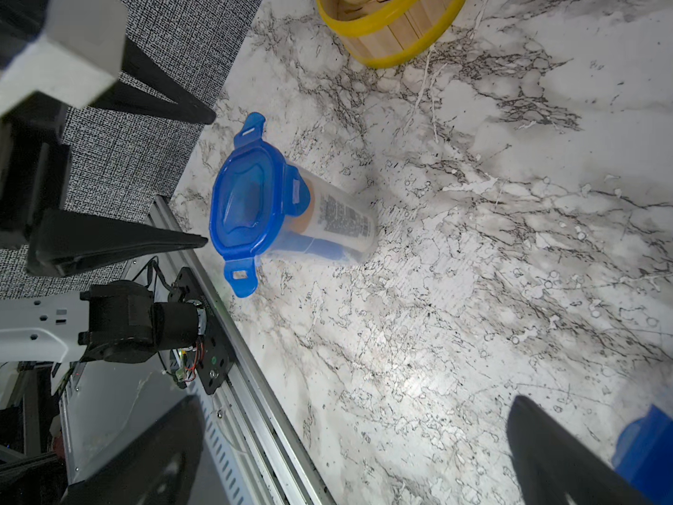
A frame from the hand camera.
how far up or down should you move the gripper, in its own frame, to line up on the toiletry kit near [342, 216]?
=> It's 0.8in down.
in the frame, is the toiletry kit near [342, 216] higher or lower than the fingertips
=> In the frame, the toiletry kit near [342, 216] appears higher than the fingertips.
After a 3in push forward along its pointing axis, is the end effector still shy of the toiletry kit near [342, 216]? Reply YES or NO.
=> YES
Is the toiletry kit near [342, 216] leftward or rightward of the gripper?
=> Hmm, left.
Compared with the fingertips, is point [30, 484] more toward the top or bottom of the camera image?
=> Point [30, 484] is nearer the bottom of the camera image than the fingertips.
